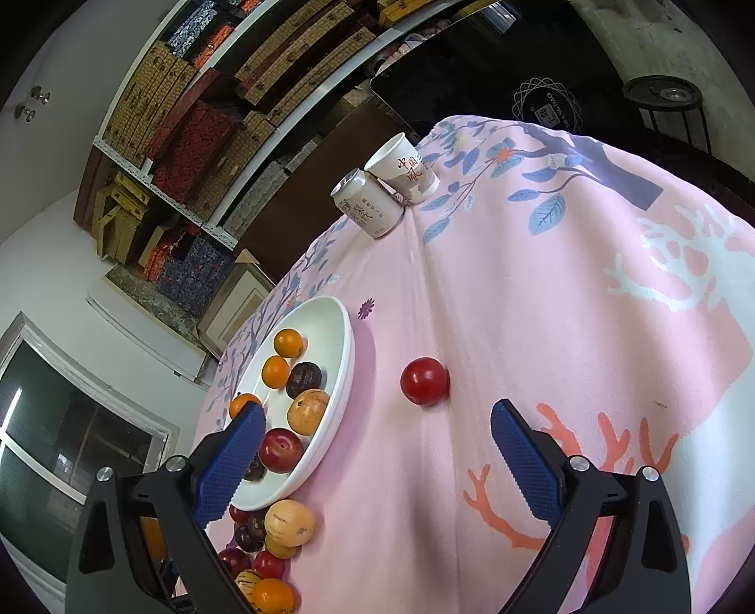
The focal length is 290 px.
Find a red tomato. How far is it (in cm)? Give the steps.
Position in the image: (425, 380)
Opposite edges: (408, 365), (442, 398)
Size in pixels = sqrt((442 - 408)^2 + (398 - 365)^2) = 47 px
True size ≈ 3.0 cm
Depth = focal length * true size / size in pixels = 290 * 3.0 / 47 = 18.5 cm
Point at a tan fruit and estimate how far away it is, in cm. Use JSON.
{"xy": [305, 414], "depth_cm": 21.9}
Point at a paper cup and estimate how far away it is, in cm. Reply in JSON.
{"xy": [397, 163], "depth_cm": 31.9}
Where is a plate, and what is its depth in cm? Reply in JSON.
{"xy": [321, 320], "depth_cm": 34.0}
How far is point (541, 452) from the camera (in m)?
0.072
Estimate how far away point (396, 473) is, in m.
0.171
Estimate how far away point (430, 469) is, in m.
0.154
